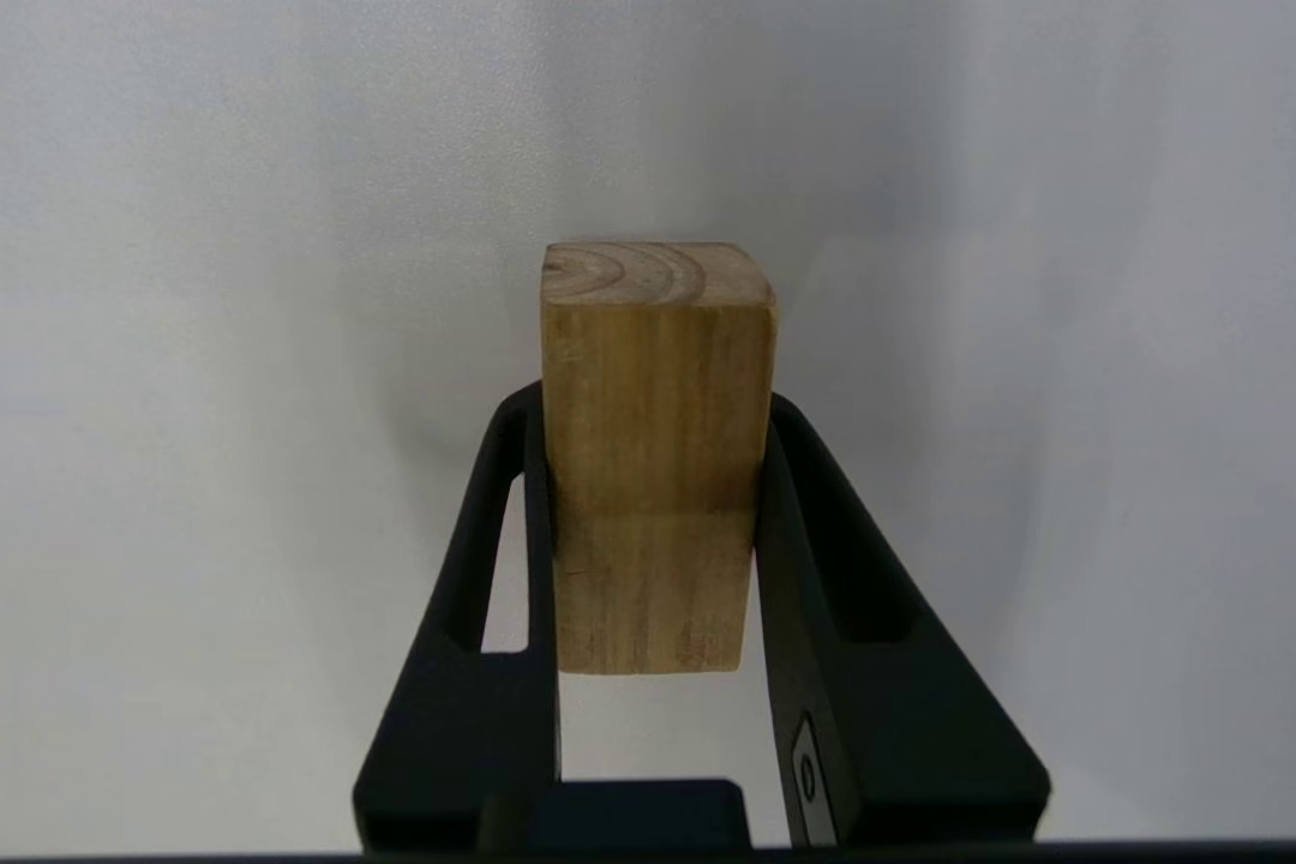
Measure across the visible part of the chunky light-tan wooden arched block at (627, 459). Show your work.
Physical size ≈ 2.9 cm
Edge pixels: (547, 459), (762, 459)
Size in pixels = 762 - 547 = 215 px
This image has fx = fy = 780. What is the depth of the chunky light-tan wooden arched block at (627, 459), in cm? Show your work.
Distance from the camera = focal length · physical size / size in pixels = 780 · 2.9 / 215 = 10.5 cm
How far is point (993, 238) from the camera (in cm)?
12.3
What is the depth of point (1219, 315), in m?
0.13
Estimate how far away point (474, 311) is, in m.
0.13
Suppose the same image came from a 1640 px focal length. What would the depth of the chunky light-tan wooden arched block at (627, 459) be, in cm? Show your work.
Distance from the camera = focal length · physical size / size in pixels = 1640 · 2.9 / 215 = 22.1 cm
